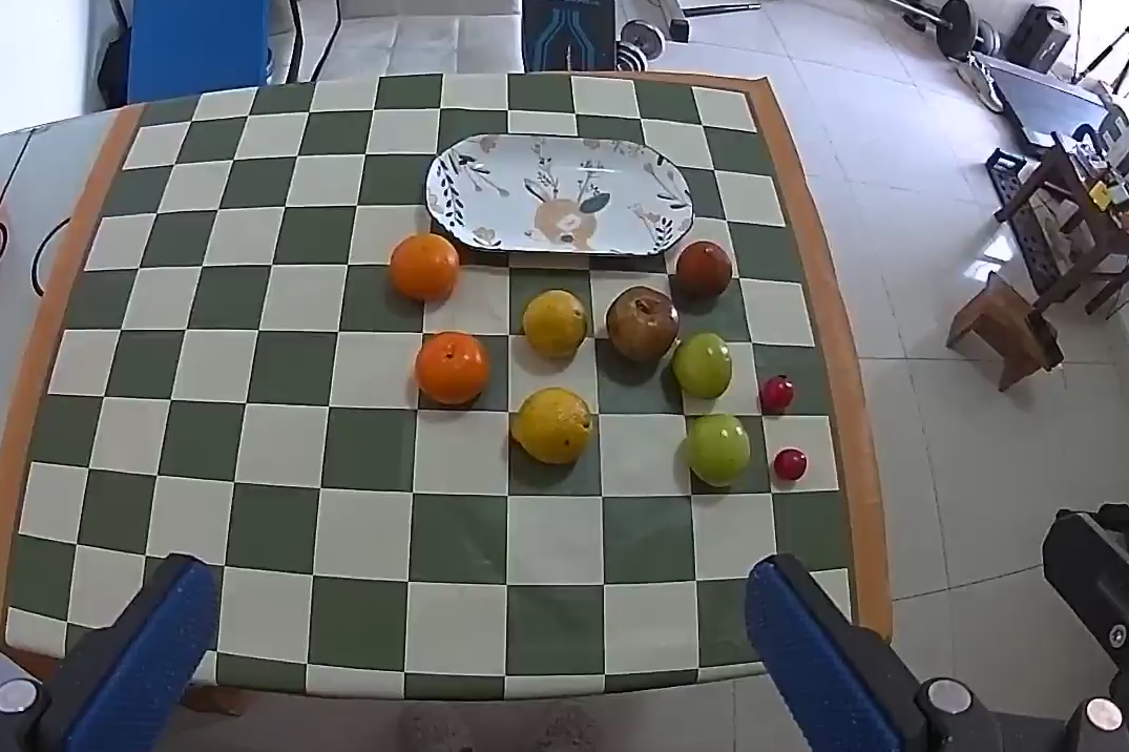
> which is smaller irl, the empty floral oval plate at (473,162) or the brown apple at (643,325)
the brown apple
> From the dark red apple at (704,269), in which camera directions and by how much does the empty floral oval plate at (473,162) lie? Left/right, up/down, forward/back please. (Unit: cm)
21.2 cm to the left; 12.5 cm up; 9.0 cm forward
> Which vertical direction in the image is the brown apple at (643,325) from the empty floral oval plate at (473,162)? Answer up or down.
down
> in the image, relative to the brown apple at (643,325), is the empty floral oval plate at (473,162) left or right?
left
